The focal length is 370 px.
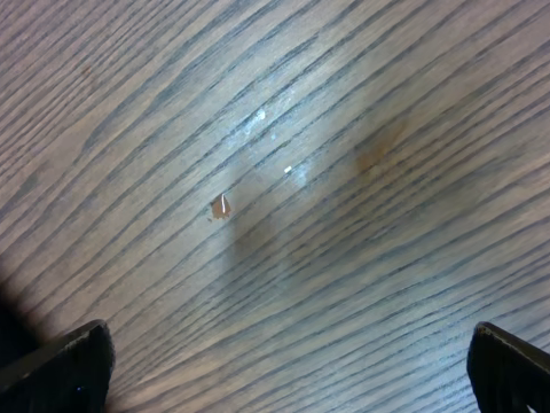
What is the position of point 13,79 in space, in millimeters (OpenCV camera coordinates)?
(-124, -60, 180)

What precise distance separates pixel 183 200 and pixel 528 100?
156 millimetres

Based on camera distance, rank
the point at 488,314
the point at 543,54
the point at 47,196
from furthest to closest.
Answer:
1. the point at 47,196
2. the point at 488,314
3. the point at 543,54

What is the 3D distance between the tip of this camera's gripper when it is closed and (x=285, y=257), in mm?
82

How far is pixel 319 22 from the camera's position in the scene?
0.15 m

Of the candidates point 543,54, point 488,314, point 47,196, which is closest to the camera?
point 543,54

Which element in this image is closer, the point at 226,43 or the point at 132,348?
the point at 226,43

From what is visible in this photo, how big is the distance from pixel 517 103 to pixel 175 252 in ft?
0.55

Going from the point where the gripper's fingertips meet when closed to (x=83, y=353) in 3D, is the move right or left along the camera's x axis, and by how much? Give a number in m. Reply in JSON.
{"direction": "left", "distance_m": 0.046}

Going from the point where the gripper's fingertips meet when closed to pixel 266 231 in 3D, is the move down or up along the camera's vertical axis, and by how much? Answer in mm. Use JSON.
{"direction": "up", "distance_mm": 23}

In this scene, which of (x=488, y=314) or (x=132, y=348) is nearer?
(x=488, y=314)

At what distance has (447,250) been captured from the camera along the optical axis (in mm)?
164

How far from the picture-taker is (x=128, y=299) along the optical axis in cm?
19.4

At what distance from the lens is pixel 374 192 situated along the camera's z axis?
0.16 m

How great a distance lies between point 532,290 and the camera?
0.530 ft

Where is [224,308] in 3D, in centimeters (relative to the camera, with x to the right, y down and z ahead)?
(-2.5, 5.0, 18.6)

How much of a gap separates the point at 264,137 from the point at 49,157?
10.7 cm

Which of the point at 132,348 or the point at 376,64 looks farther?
the point at 132,348

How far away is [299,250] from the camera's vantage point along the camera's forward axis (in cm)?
17.4

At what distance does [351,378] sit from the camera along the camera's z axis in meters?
0.18

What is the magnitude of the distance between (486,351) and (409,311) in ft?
0.29

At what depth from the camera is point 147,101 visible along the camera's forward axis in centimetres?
17.2

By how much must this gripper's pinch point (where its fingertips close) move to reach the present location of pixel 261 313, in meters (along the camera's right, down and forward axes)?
(-0.010, 0.018, 0.089)

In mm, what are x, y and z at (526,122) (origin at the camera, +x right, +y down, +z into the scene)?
(104, -35, 149)

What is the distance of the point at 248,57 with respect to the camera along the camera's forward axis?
6.34 inches

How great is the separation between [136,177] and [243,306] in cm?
8.1

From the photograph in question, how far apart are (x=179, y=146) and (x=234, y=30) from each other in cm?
5.6
